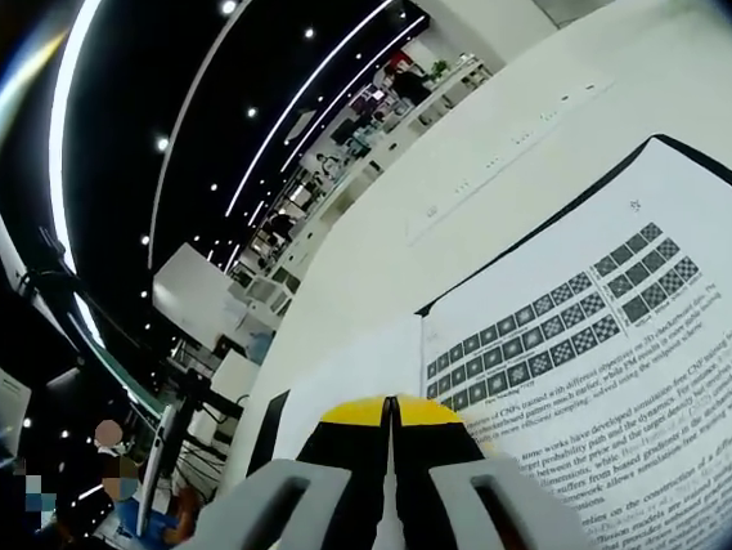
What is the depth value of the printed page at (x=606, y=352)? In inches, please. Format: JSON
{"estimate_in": 2.2}
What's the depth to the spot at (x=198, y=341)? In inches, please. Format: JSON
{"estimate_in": 163.0}
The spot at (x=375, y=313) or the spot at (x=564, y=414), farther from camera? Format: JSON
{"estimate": "spot at (x=375, y=313)"}
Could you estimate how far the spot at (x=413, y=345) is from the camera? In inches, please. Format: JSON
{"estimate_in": 5.8}
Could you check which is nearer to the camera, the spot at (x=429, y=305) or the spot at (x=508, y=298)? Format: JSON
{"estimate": "spot at (x=508, y=298)"}
